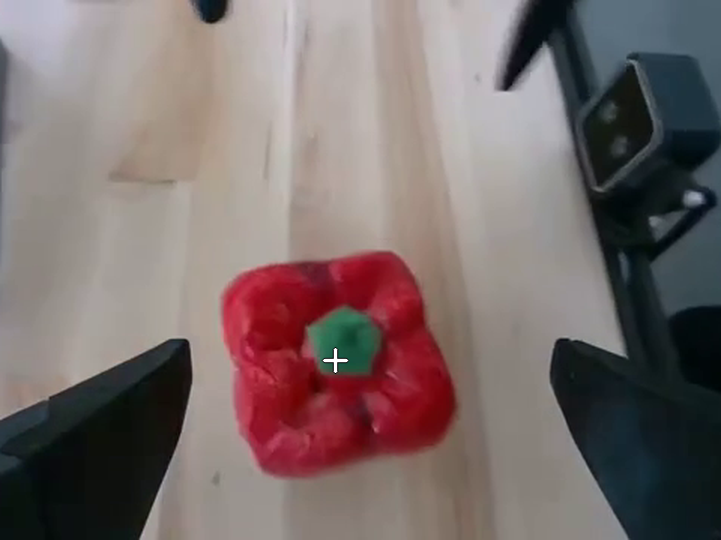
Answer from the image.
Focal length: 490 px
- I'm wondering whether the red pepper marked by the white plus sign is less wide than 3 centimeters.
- no
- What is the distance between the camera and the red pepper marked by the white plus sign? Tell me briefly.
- Close to 13.6 centimeters.
